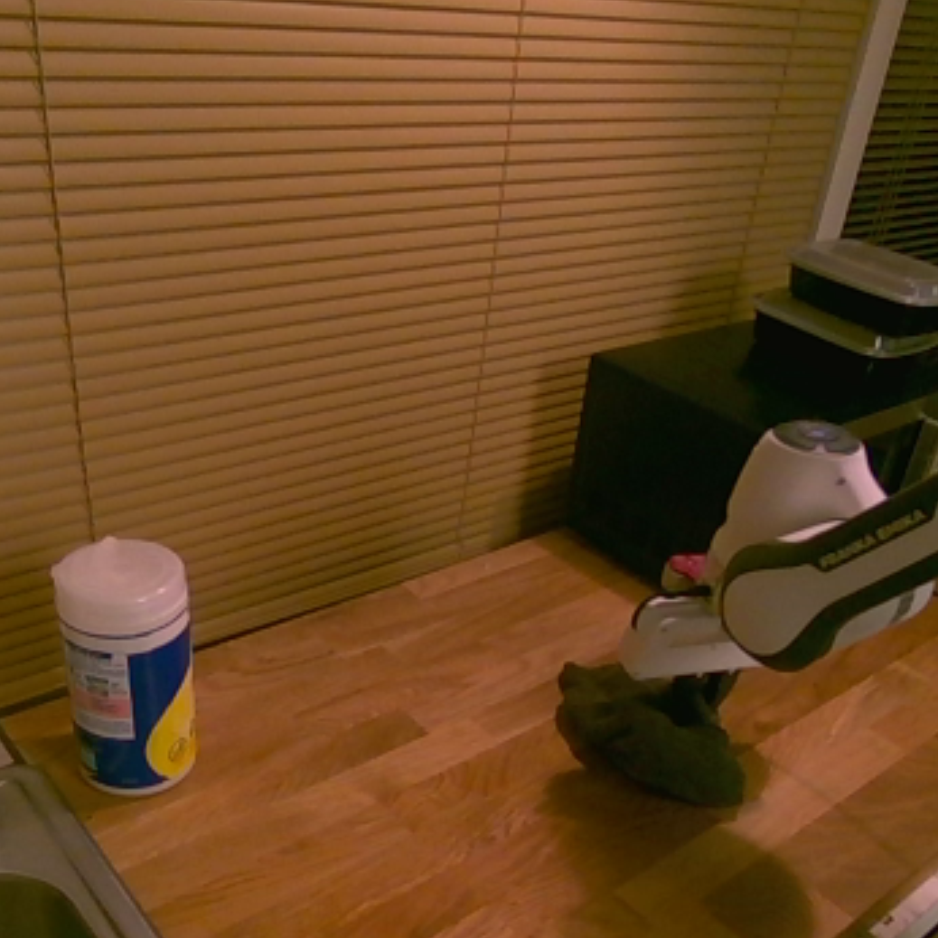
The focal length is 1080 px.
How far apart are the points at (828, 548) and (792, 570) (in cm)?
3.2
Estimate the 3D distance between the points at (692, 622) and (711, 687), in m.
0.122
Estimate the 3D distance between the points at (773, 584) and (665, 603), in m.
0.169
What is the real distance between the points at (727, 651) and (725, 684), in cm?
5.7
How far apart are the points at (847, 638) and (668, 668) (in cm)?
21.7
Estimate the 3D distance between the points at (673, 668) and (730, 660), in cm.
5.7
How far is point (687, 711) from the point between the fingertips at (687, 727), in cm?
4.3
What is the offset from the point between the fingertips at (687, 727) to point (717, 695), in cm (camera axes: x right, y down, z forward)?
1.8, -3.5, -4.4
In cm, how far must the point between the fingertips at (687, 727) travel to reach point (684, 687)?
6.3
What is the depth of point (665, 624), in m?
0.933
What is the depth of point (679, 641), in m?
0.956
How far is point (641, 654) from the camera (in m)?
0.952
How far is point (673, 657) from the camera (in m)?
0.966
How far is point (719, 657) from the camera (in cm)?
98.3
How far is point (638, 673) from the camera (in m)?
0.969
